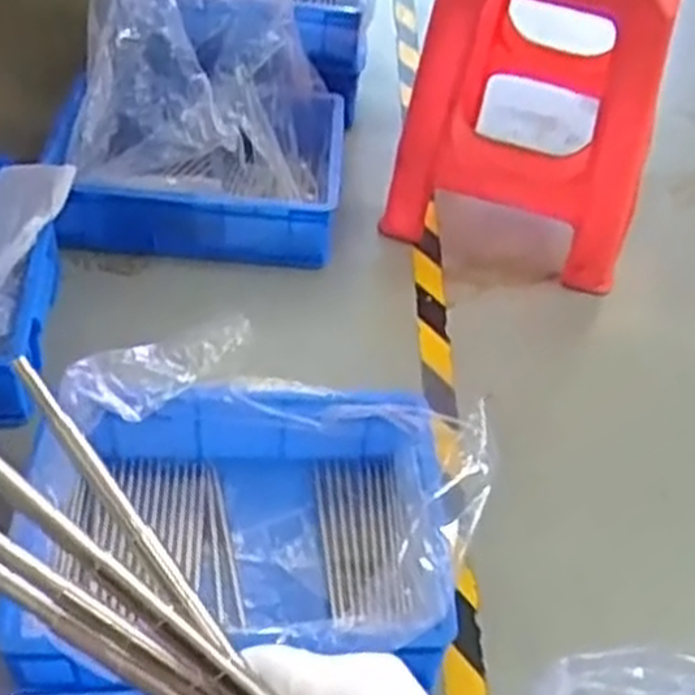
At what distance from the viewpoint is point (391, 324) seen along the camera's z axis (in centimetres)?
156.7

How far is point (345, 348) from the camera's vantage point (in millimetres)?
1591

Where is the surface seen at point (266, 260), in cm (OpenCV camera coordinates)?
(-11.7, -12.5, 139.8)

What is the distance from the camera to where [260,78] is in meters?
1.522

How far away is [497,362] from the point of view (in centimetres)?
155.3

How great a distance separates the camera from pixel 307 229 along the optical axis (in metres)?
1.361

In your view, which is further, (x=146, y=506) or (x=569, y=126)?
(x=569, y=126)

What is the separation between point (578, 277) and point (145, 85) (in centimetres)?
70.1

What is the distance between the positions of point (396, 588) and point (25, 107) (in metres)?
1.143

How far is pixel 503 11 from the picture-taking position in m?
1.649

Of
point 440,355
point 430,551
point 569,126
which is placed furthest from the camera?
point 569,126

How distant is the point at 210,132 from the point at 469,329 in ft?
1.684

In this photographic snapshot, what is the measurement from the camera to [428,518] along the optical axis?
92.5 cm

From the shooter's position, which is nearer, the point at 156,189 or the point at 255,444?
the point at 255,444

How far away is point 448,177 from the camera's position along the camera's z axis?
1.520 metres

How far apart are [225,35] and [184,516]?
33.89 inches

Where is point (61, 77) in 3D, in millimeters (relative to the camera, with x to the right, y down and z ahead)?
(-471, -446, 1611)

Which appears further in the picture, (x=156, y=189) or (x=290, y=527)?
(x=156, y=189)

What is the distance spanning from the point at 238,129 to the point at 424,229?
34.0 centimetres

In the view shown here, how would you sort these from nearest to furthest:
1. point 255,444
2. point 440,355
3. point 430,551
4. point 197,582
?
point 430,551, point 197,582, point 255,444, point 440,355

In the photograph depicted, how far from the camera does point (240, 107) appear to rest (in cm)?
144.6

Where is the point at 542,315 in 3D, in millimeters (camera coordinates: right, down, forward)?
(308, -50, 1509)

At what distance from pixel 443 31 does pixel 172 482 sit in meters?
0.701
